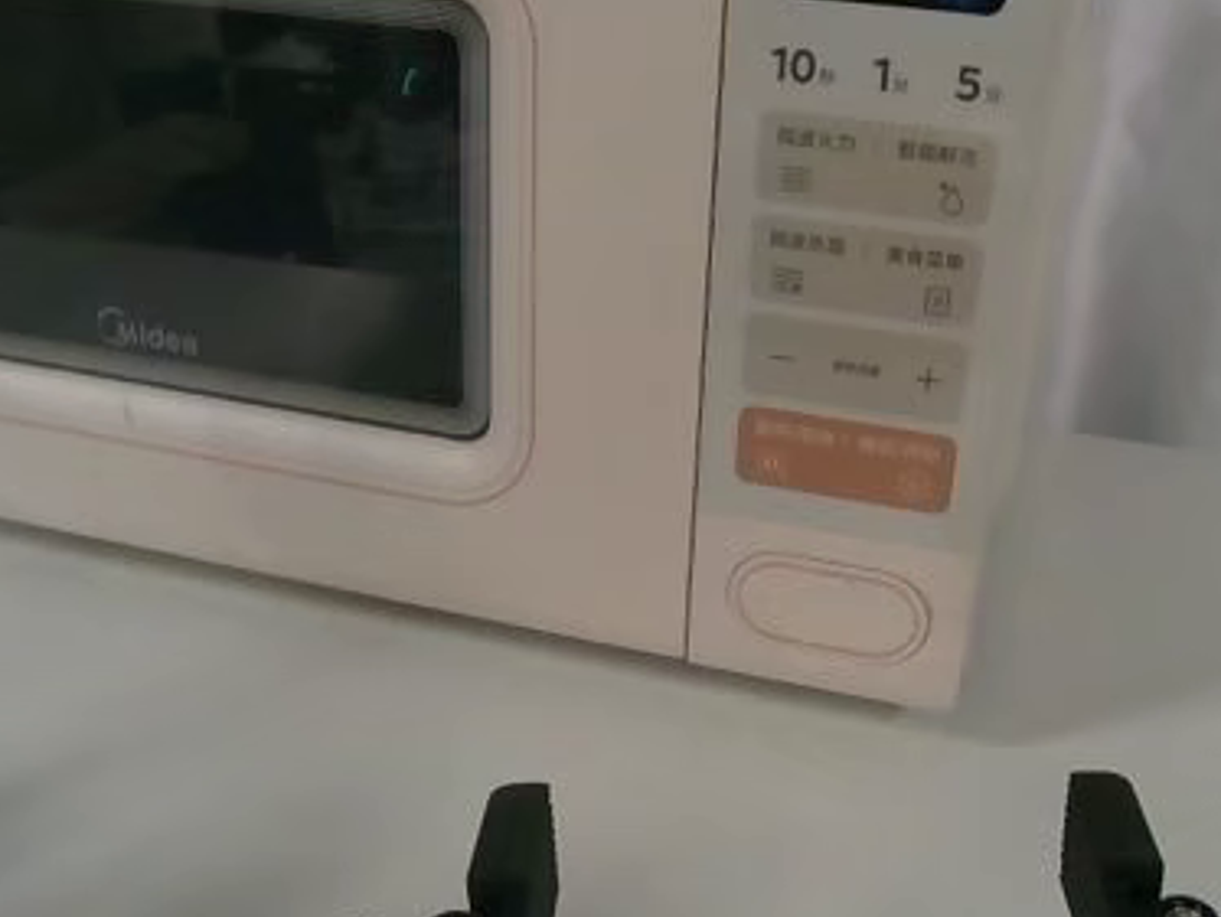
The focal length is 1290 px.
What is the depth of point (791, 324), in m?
0.335
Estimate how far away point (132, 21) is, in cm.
35.0
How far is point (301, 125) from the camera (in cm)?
35.3
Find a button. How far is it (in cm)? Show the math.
Location: (804, 602)
Edges: (728, 588), (927, 623)
Span in the image = sqrt((927 - 728)^2 + (623 - 588)^2) = 202 px
Actual span: about 5.7 cm
Distance from the camera = focal length * actual span / span in the image = 1290 * 5.7 / 202 = 36.4 cm
